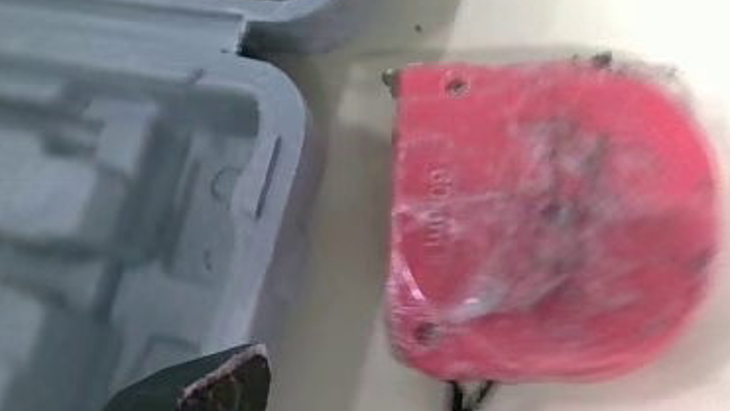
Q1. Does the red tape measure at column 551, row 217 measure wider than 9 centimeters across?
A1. Nope.

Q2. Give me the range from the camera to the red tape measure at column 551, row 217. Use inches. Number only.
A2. 5.7

